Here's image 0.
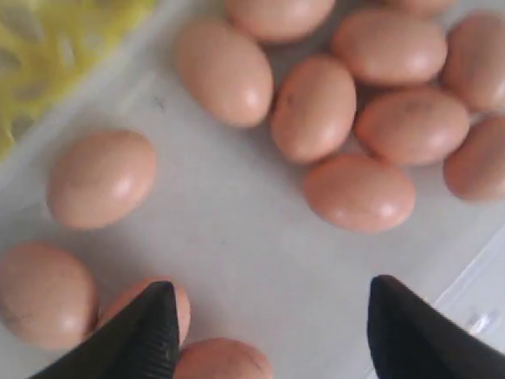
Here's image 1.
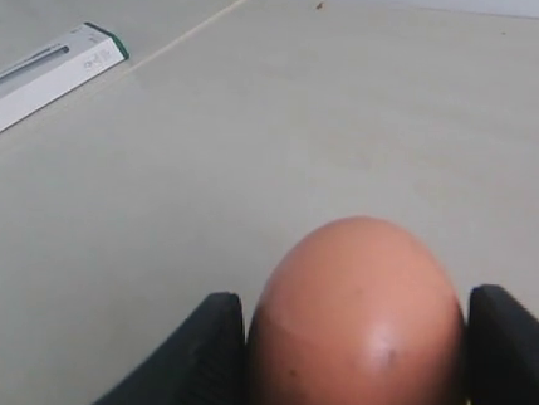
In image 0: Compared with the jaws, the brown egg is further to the left in the image.
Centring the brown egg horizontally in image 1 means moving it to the left.
